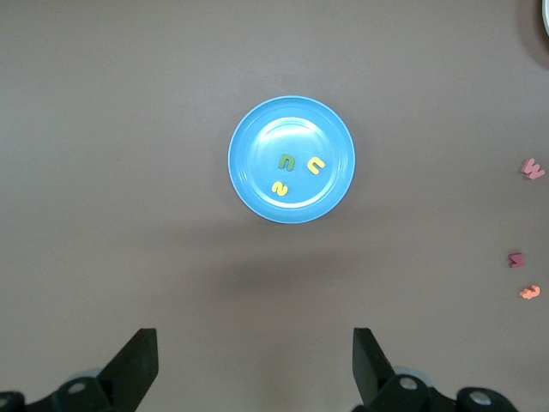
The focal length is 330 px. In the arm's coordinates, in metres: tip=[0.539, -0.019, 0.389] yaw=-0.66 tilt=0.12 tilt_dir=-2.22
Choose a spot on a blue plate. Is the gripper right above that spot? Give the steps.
Blue plate: pixel (290, 149)
Going straight down, the gripper lands at: (270, 199)
Offset right in the picture: about 0.033 m
Offset up in the picture: about 0.079 m
Picture right, in the arm's axes = (cos(yaw), sin(yaw)) = (cos(-0.66), sin(-0.66)) = (0.790, -0.613)
Picture up, in the arm's axes = (-sin(yaw), cos(yaw)) = (0.613, 0.790)
Move = offset right * picture right + offset up * picture up = 0.033 * (0.790, -0.613) + 0.079 * (0.613, 0.790) = (0.074, 0.042) m
Target = tip + move = (0.539, -0.019) + (0.074, 0.042) = (0.613, 0.023) m
Distance to move = sqrt(0.074^2 + 0.042^2) = 0.085 m
Lined up (within 0.02 m)? 0.085 >= 0.02, so no
